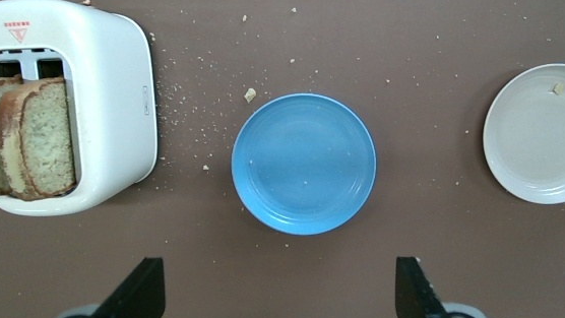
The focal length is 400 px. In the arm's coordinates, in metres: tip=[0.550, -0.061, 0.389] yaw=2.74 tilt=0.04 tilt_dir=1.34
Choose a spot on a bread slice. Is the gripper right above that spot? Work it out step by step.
Bread slice: at (33, 122)
Spot straight below the gripper: (296, 125)
Gap right in the image ≈ -0.225 m
Gap up in the image ≈ 0.039 m
Image right, in the arm's axes = (cos(yaw), sin(yaw)) = (cos(2.74), sin(2.74)) = (-0.920, 0.391)
Image up, in the arm's axes = (-sin(yaw), cos(yaw)) = (-0.391, -0.920)
Move = gap right · image right + gap up · image up = -0.225 · (-0.920, 0.391) + 0.039 · (-0.391, -0.920) = (0.192, -0.124) m
Goal = tip + move = (0.550, -0.061) + (0.192, -0.124) = (0.742, -0.185) m
Length of the move = √(0.192² + (-0.124)²) = 0.229 m
Lined up (within 0.02 m)? 0.229 ≥ 0.02, so no
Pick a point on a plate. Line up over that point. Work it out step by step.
Plate: at (304, 150)
Spot straight below the gripper: (296, 125)
Gap right in the image ≈ 0.010 m
Gap up in the image ≈ -0.036 m
Image right, in the arm's axes = (cos(yaw), sin(yaw)) = (cos(2.74), sin(2.74)) = (-0.920, 0.391)
Image up, in the arm's axes = (-sin(yaw), cos(yaw)) = (-0.391, -0.920)
Move = gap right · image right + gap up · image up = 0.010 · (-0.920, 0.391) + (-0.036) · (-0.391, -0.920) = (0.005, 0.037) m
Goal = tip + move = (0.550, -0.061) + (0.005, 0.037) = (0.555, -0.024) m
Length of the move = √(0.005² + 0.037²) = 0.037 m
Lined up already (within 0.02 m)? 0.037 ≥ 0.02, so no
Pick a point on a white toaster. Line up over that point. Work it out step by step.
White toaster: at (30, 37)
Spot straight below the gripper: (296, 125)
Gap right in the image ≈ -0.254 m
Gap up in the image ≈ 0.117 m
Image right, in the arm's axes = (cos(yaw), sin(yaw)) = (cos(2.74), sin(2.74)) = (-0.920, 0.391)
Image up, in the arm's axes = (-sin(yaw), cos(yaw)) = (-0.391, -0.920)
Move = gap right · image right + gap up · image up = -0.254 · (-0.920, 0.391) + 0.117 · (-0.391, -0.920) = (0.188, -0.207) m
Goal = tip + move = (0.550, -0.061) + (0.188, -0.207) = (0.738, -0.268) m
Length of the move = √(0.188² + (-0.207)²) = 0.280 m
Lined up already (within 0.02 m)? 0.280 ≥ 0.02, so no
